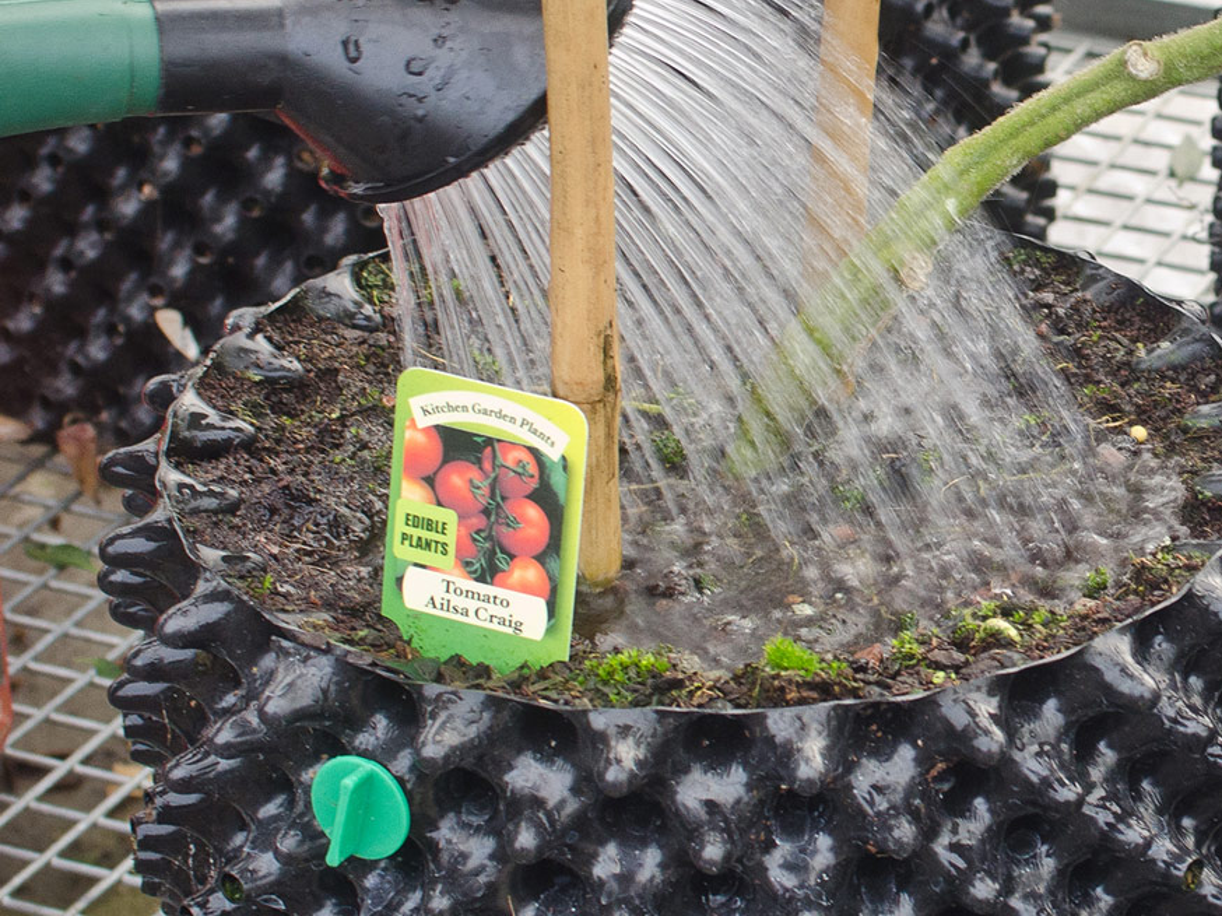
How far is the green plastic clip at 360,809 from where the picture was taken?
1) 36.9 centimetres
2) 67.5 centimetres
2

Ignore everything else; how wide is the plant label?
1) 4.7 centimetres
2) 8.5 centimetres
3) 15.3 centimetres
1

Tell me the distance from the camera to the plant label.
1) 68.1 centimetres
2) 139.9 centimetres
1

distance from the plant label at 481,519 to the green plastic clip at 360,809?
1) 18.3 centimetres
2) 11.8 centimetres
3) 7.6 centimetres
3

